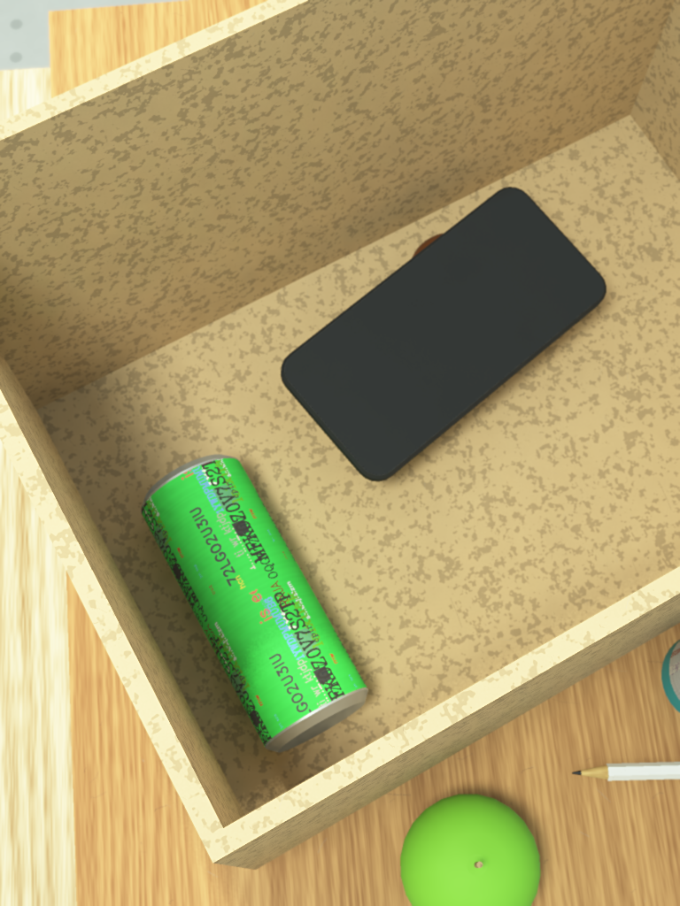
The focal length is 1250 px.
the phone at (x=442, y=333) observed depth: 60 centimetres
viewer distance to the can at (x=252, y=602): 55 centimetres
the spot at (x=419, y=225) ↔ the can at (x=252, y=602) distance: 24 centimetres
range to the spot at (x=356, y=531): 62 centimetres
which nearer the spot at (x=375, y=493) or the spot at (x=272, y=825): the spot at (x=272, y=825)
